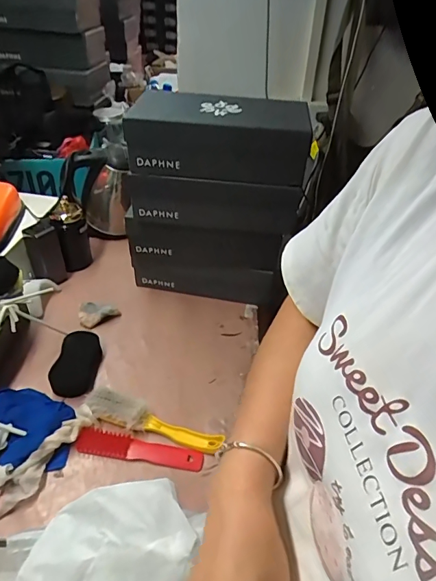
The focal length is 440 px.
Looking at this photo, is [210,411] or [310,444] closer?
[310,444]

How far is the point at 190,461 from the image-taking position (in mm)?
646

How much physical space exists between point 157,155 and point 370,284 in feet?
1.742

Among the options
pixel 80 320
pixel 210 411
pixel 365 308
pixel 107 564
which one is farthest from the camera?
pixel 80 320

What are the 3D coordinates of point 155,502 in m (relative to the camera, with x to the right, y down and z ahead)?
(-0.064, 0.220, 0.453)

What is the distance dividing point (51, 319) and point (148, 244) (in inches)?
9.66

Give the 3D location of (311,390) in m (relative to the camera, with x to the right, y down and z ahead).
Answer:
(0.063, 0.067, 0.295)

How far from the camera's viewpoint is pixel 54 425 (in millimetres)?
658

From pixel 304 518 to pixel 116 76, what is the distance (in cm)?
204.9

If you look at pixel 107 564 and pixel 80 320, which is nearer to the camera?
pixel 107 564

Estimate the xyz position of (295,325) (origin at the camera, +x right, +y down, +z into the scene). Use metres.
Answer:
(0.073, 0.033, 0.410)

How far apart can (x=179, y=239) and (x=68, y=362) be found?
0.297 meters

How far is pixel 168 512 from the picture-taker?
17.74 inches

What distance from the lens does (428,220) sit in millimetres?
254

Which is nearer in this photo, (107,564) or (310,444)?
(310,444)

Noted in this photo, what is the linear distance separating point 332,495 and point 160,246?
0.648m

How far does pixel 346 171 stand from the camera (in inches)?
40.27

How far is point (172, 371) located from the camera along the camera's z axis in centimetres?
78.0

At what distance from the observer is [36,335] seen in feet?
2.563

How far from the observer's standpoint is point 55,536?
453 mm

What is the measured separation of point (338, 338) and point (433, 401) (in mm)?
77

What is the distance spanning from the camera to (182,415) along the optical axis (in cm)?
69.9

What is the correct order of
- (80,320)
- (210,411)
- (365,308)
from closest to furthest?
(365,308) < (210,411) < (80,320)
